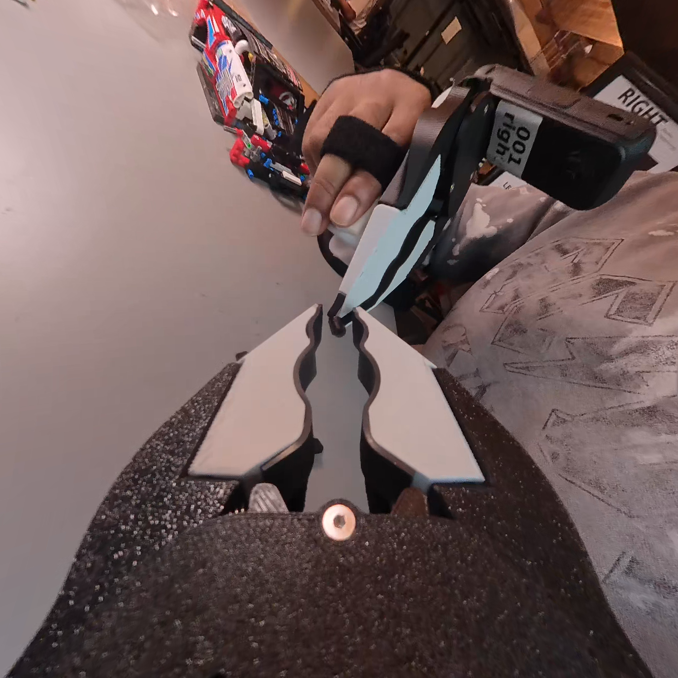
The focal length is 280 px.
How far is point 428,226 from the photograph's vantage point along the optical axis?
0.615ft

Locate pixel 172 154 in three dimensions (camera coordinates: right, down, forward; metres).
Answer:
(-0.149, -0.165, 0.255)

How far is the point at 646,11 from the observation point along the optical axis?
9.313ft

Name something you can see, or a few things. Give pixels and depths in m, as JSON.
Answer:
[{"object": "brick model", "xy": [249, 106], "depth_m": 0.322}]

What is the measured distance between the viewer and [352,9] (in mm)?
2661

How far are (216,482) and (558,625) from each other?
6.3 centimetres

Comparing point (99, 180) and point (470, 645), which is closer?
point (470, 645)

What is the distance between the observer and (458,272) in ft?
1.290

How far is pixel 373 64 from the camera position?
7.922 ft

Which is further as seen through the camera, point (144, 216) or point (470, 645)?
point (144, 216)

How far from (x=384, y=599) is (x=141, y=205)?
0.860ft

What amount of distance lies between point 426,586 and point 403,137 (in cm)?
18.8

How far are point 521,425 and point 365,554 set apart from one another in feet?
0.736

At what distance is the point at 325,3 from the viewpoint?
2.037m

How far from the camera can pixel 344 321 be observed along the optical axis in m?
0.161

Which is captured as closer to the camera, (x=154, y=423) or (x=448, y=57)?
(x=154, y=423)

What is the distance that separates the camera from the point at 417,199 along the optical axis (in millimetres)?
152

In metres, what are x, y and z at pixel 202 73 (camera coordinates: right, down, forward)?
(-0.164, -0.320, 0.342)
